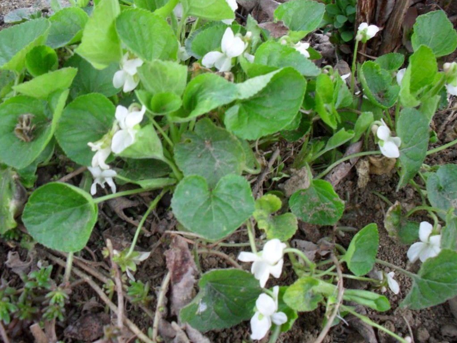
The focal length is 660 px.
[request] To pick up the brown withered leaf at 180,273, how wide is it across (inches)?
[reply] 0.5 in.
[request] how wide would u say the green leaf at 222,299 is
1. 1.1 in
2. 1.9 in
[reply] 1.
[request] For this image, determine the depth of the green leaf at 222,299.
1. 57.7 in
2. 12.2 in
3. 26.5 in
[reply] 2.
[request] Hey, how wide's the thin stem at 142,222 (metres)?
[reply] 0.002 m.
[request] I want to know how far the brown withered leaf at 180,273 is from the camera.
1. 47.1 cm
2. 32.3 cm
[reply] 2.
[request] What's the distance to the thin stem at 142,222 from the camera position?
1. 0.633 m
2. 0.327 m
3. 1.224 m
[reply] 2.
